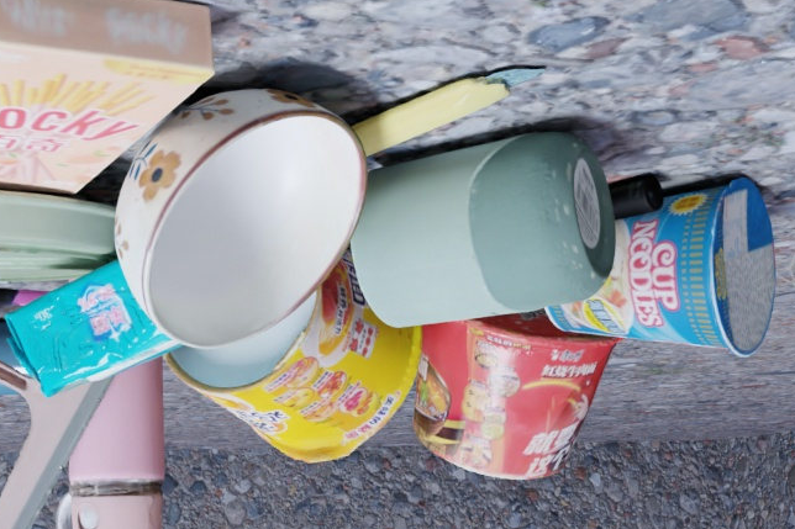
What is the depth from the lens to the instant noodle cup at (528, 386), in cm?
75.8
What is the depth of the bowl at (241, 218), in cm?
47.8
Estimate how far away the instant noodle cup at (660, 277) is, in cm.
65.0
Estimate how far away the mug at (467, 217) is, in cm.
55.4
